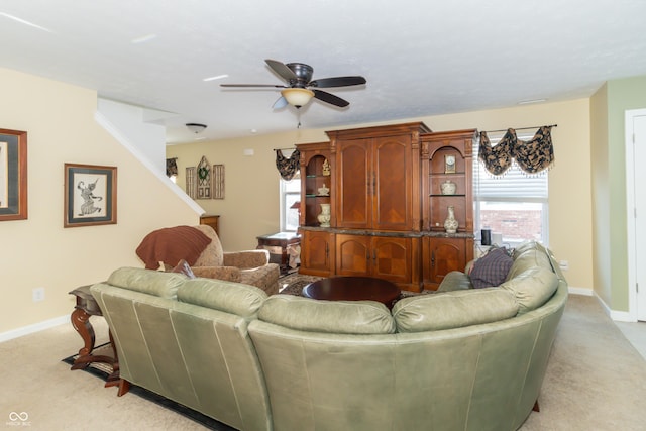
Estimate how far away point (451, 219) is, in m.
4.703
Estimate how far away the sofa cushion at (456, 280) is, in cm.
316.6
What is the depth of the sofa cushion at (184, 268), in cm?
267.6
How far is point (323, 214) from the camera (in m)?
5.500
